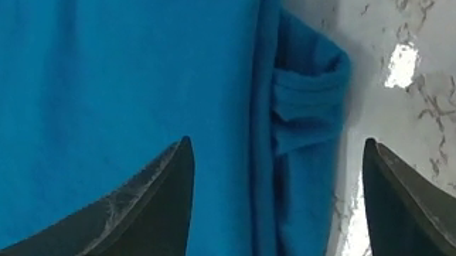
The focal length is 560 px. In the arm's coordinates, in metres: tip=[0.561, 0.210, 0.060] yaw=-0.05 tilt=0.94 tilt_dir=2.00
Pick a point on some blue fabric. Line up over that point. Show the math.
Blue fabric: at (67, 50)
Going straight down, the gripper lands at: (333, 139)
Gap right in the image ≈ -0.112 m
Gap up in the image ≈ 0.029 m
Image right, in the arm's axes = (cos(yaw), sin(yaw)) = (cos(-0.05), sin(-0.05)) = (0.999, -0.050)
Image up, in the arm's axes = (-sin(yaw), cos(yaw)) = (0.050, 0.999)
Move = gap right × image right + gap up × image up = -0.112 × (0.999, -0.050) + 0.029 × (0.050, 0.999) = (-0.110, 0.035) m
Target = tip + move = (0.561, 0.210) + (-0.110, 0.035) = (0.451, 0.245) m
Distance to move = √((-0.110)² + 0.035²) = 0.115 m
Lined up already (within 0.02 m)? 0.115 ≥ 0.02, so no
